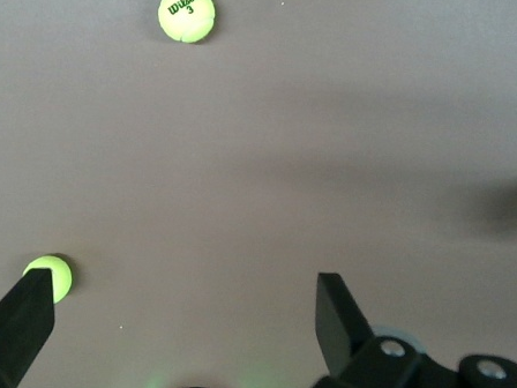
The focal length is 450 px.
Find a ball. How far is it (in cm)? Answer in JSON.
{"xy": [185, 8], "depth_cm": 52.2}
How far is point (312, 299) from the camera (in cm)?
66.1
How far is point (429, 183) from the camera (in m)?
0.620
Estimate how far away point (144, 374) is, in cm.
69.6
